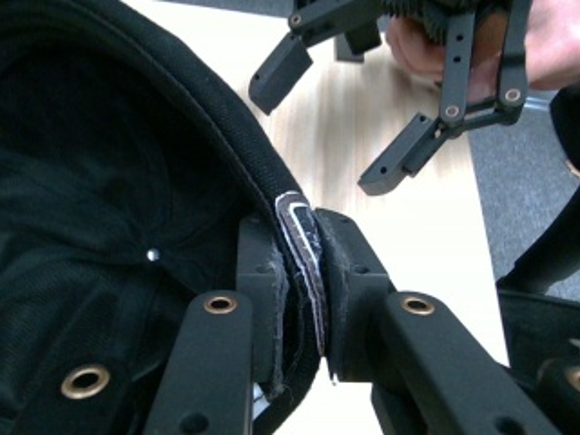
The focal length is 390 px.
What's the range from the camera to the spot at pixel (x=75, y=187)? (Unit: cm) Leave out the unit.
18.6
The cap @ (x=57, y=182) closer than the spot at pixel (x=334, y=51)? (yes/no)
yes
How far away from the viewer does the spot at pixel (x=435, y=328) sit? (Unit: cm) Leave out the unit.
6.7
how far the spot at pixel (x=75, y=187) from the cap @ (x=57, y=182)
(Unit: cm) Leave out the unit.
0.9
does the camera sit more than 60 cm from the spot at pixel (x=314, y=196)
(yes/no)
no
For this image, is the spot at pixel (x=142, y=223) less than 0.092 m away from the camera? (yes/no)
no
